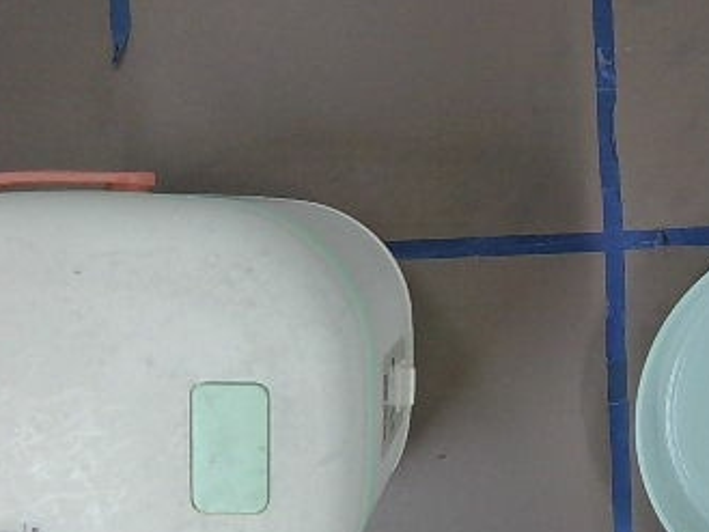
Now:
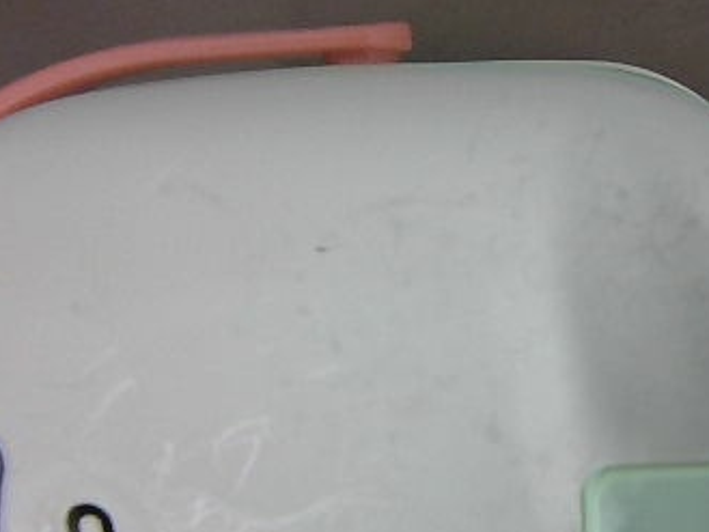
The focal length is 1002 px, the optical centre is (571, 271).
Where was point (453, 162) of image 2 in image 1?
[143, 237]
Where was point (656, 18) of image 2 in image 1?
[356, 178]
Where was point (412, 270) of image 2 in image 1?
[118, 284]
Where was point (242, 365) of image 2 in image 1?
[33, 324]
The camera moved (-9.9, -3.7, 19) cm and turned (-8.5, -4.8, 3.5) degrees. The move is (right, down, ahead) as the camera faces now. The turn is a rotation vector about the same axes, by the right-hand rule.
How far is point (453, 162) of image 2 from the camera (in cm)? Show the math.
In image 1: (143, 237)
Lens distortion: small
Without the rotation = (143, 237) rotated by (8.5, 4.8, -3.5) degrees = (228, 113)
Disparity in x = 228 - 453 = -225 px
Pixels from centre = 228 - 571 = -343 px
Depth = (focal length × move right - pixels from centre × move ahead) / disparity = (1002 × (-9.9) - (-343) × 19) / (-225) = (-9919.8 - (-6517)) / (-225) = -3402.8 / (-225) = 15.1 cm
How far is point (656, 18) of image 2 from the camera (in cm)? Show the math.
In image 1: (356, 178)
Lens distortion: small
Without the rotation = (356, 178) rotated by (8.5, 4.8, -3.5) degrees = (429, 38)
Disparity in x = 429 - 656 = -227 px
Pixels from centre = 429 - 571 = -142 px
Depth = (focal length × move right - pixels from centre × move ahead) / disparity = (1002 × (-9.9) - (-142) × 19) / (-227) = (-9919.8 - (-2698)) / (-227) = -7221.8 / (-227) = 31.8 cm
